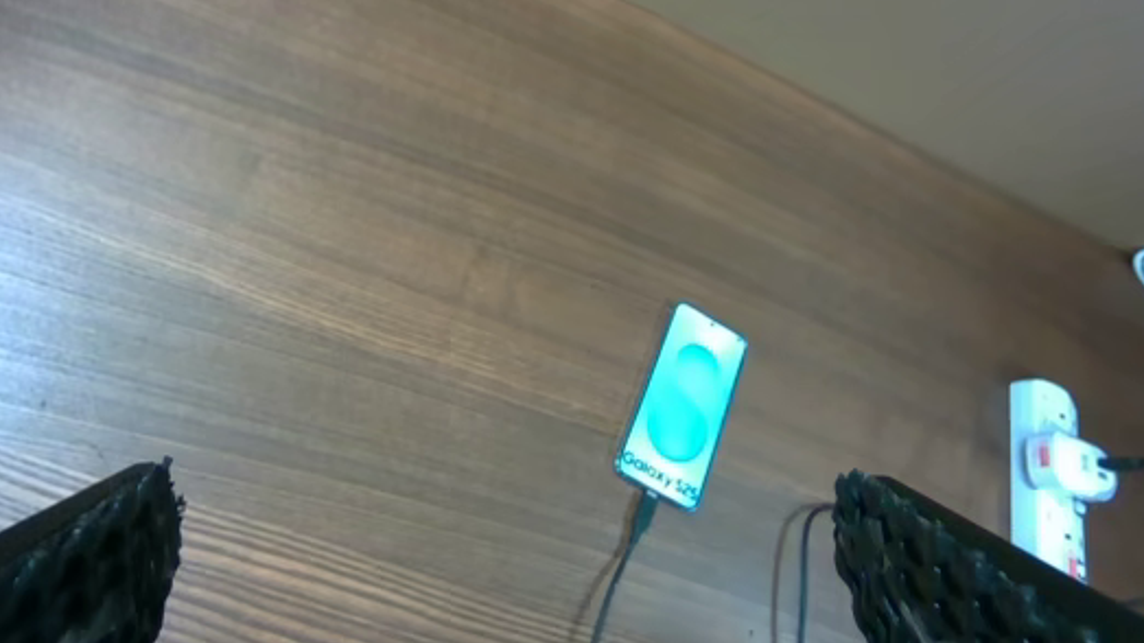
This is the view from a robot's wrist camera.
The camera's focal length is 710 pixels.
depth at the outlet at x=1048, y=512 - 60.3 cm
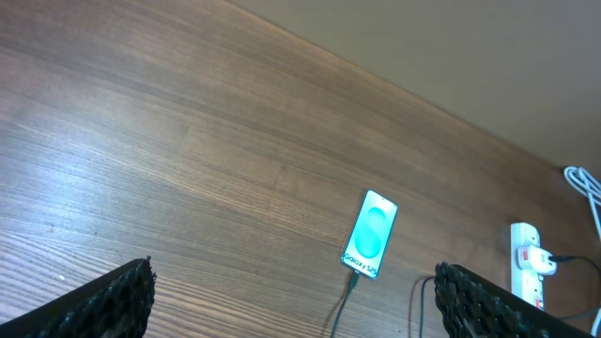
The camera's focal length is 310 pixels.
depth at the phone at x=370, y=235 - 53.7 cm
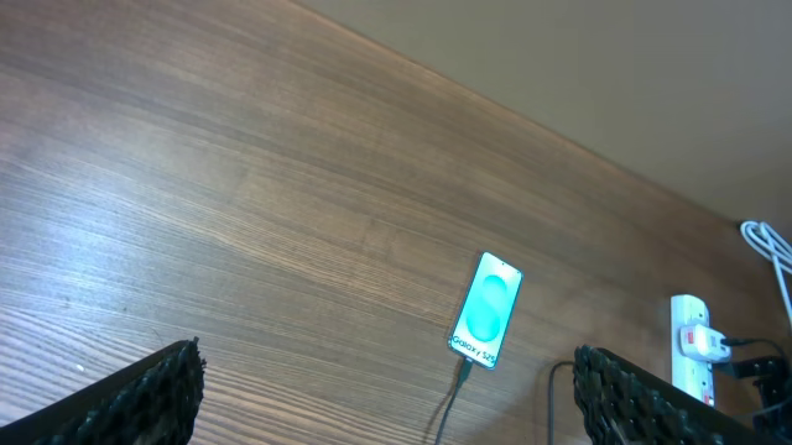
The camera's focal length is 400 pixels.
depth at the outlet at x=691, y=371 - 60.5 cm
